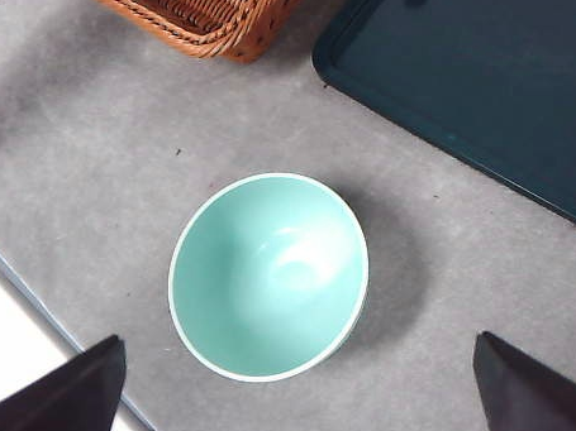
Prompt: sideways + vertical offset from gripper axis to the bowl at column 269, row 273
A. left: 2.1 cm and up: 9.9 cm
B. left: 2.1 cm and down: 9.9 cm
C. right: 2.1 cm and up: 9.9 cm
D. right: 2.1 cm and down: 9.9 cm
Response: B

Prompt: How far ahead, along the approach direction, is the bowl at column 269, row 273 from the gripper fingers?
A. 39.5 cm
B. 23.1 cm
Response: B

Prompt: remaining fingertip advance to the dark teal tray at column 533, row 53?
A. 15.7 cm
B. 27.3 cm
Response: B

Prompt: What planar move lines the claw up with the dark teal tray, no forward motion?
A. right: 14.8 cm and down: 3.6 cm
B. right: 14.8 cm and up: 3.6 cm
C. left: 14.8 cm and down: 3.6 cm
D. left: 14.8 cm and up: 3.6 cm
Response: B

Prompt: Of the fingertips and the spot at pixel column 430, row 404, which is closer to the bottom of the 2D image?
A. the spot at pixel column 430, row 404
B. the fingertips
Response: A

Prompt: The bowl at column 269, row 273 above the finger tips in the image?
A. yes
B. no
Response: A

